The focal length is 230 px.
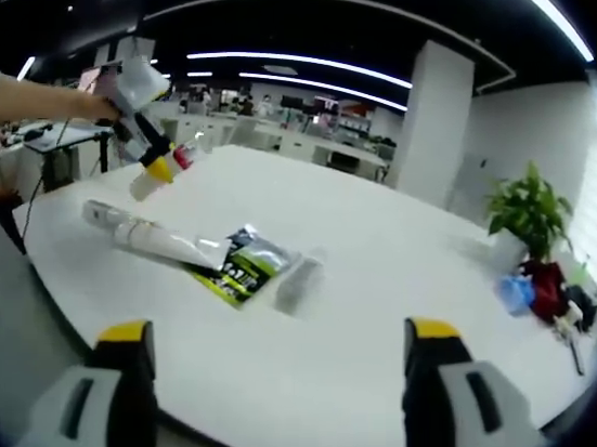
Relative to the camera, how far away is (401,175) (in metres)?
2.545

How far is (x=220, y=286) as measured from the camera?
0.268m

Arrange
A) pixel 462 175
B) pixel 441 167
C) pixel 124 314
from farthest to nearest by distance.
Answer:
pixel 462 175
pixel 441 167
pixel 124 314

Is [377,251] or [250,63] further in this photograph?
[250,63]

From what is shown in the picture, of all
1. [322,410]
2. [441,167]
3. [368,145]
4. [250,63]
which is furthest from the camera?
[250,63]

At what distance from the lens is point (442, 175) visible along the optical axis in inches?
94.57

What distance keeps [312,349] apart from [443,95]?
2939 mm

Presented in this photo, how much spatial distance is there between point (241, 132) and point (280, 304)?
2.039 metres

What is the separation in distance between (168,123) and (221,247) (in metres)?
3.865

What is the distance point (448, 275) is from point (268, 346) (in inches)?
16.86

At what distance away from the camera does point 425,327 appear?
0.283 ft

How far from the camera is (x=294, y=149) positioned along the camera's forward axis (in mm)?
2413

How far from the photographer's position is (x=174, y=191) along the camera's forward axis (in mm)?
499

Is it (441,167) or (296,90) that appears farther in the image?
(296,90)

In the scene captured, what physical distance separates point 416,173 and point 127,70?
9.450ft

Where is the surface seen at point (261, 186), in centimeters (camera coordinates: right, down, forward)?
(-10.7, -10.8, 65.4)

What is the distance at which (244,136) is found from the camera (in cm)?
209.8

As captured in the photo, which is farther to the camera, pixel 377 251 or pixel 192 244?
pixel 377 251

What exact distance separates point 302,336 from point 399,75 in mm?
4724

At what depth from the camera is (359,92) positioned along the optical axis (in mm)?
4426

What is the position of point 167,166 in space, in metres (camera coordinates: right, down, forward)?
(-0.196, -0.087, 0.293)

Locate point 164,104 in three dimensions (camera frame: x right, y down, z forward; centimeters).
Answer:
(-211.0, -192.4, 279.8)

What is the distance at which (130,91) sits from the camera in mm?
197
